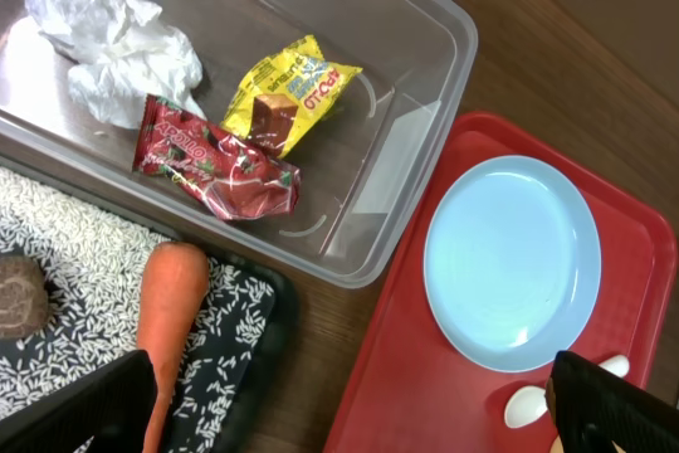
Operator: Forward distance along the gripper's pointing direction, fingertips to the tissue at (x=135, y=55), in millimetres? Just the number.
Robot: 196
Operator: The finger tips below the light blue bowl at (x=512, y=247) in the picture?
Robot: yes
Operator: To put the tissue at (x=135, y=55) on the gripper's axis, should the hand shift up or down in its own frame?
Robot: up
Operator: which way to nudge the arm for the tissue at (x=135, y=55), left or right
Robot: left
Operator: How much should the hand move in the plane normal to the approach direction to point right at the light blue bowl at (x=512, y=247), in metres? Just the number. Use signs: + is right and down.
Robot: +0.143, +0.107
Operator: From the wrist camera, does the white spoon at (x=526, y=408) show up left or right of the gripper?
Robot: right
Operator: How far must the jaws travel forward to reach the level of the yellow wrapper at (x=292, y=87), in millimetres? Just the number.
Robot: 218
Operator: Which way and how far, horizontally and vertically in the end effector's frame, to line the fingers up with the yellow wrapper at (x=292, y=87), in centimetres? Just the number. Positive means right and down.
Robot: -4.2, -3.6
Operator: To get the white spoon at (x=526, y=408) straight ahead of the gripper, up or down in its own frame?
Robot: down
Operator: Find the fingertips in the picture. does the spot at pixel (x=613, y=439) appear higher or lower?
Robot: lower
